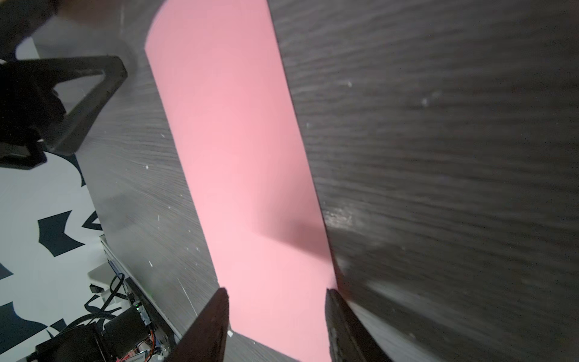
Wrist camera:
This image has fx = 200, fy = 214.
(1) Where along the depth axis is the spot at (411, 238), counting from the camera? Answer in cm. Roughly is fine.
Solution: 7
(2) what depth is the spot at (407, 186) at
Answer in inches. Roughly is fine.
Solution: 3
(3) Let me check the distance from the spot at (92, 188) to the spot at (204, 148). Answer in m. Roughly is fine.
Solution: 0.47
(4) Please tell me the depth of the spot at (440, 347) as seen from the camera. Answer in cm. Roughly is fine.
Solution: 8
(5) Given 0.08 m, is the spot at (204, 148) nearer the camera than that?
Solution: no
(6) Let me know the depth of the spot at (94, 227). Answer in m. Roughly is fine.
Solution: 0.56
